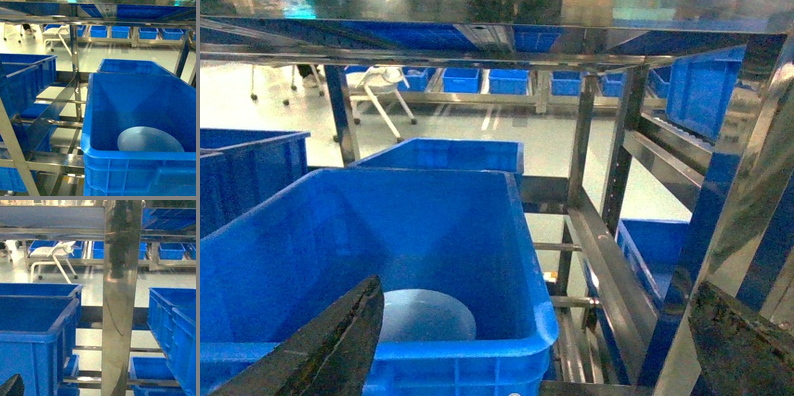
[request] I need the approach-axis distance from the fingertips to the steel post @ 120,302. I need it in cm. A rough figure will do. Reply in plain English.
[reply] Roughly 18 centimetres.
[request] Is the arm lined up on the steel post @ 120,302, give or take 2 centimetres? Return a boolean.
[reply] false
